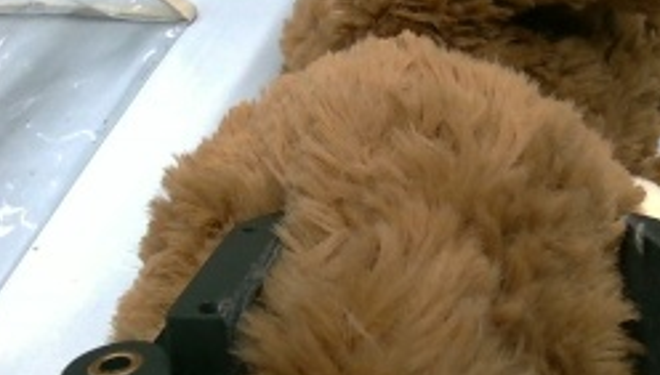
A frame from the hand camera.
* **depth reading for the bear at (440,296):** 0.079 metres.
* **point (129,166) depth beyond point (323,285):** 0.195 metres.
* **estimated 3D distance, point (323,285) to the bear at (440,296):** 0.017 metres.
